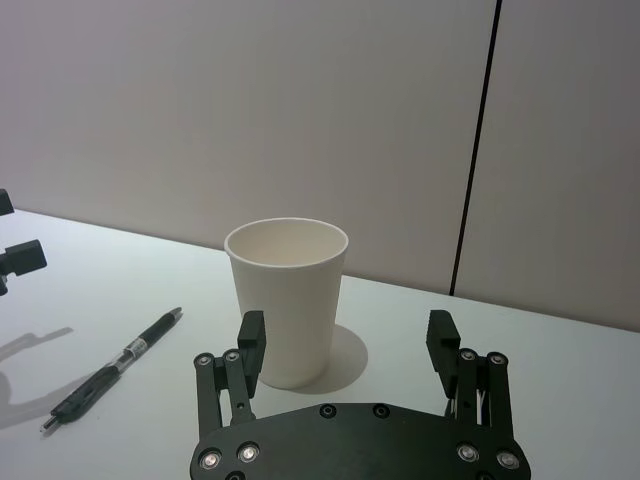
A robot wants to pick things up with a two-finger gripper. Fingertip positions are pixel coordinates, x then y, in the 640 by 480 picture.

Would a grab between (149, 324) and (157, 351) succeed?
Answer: No

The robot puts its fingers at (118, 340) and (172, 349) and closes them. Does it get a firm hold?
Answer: Yes

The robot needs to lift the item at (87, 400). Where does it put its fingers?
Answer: [[89, 369], [130, 380]]

